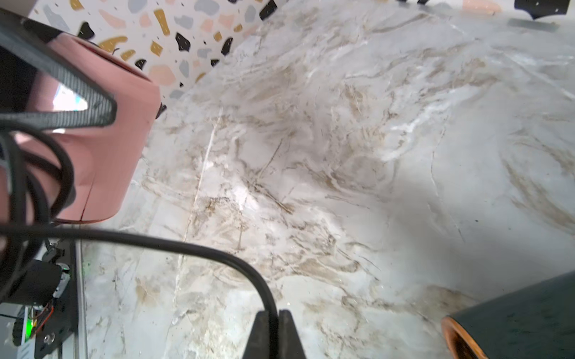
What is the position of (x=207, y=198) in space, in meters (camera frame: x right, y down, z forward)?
(-0.129, 0.028, 0.374)

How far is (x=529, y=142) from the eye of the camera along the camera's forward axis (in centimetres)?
25.8

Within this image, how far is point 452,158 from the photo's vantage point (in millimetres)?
276

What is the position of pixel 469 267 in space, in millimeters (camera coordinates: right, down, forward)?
(161, 73, 222)

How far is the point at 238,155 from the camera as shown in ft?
1.303

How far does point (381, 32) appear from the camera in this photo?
0.425 m

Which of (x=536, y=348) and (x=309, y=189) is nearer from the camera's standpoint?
(x=536, y=348)

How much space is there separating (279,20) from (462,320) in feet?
2.036

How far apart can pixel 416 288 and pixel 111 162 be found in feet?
0.897

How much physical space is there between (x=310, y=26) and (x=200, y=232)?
0.445 meters

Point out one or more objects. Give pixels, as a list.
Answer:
- cord (172, 245)

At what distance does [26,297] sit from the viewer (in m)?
0.334

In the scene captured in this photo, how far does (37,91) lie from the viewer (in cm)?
14.2

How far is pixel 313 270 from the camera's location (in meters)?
0.264

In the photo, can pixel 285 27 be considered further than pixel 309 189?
Yes

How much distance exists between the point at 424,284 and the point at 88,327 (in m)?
0.445

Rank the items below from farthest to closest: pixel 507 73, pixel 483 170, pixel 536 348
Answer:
pixel 507 73 > pixel 483 170 > pixel 536 348

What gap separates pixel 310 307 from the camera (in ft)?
0.809
